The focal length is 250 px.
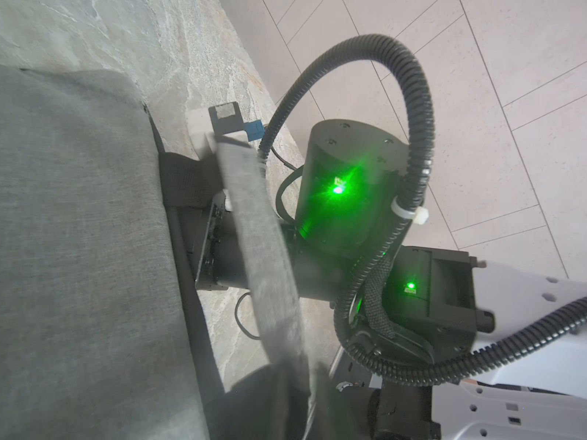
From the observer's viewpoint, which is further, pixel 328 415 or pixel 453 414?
pixel 453 414

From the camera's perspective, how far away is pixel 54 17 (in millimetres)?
251

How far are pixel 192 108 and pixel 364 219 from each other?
1.001 ft

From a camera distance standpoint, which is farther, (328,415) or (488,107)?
(488,107)

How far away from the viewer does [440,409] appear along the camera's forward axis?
0.755ft

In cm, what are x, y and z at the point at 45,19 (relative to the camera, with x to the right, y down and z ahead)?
(-23.1, -17.6, 24.5)

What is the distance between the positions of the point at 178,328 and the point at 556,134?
1.777 ft

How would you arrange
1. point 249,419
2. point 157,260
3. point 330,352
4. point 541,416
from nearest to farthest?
point 249,419 → point 157,260 → point 541,416 → point 330,352

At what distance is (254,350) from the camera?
0.292 m

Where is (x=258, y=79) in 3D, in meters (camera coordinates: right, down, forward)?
(-0.064, -0.246, 0.467)

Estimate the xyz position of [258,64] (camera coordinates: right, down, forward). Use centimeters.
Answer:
(-7.3, -30.9, 53.3)

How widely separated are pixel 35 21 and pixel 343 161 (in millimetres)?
317

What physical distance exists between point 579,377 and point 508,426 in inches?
4.84

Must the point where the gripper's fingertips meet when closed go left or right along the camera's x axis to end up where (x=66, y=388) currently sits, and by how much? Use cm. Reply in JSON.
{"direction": "left", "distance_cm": 9.6}

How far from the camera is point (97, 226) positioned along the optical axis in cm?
12.8

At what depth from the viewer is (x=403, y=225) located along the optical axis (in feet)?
0.361

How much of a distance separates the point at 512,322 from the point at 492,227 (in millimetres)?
431

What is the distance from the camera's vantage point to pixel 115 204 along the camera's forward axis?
0.136m

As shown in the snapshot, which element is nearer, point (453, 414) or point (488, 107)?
point (453, 414)

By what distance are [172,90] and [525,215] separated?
0.591m

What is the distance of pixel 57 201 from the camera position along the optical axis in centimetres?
12.8

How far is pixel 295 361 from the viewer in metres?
0.100

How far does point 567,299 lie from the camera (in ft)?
0.399

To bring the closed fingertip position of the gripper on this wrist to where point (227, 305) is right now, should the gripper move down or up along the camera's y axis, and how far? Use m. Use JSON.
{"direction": "down", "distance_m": 0.039}

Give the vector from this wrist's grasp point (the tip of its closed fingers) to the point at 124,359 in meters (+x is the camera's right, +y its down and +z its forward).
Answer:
(-0.079, 0.005, 0.017)

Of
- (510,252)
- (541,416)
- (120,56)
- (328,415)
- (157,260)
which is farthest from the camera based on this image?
(510,252)

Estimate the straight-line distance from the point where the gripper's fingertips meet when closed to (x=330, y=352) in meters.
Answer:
0.322
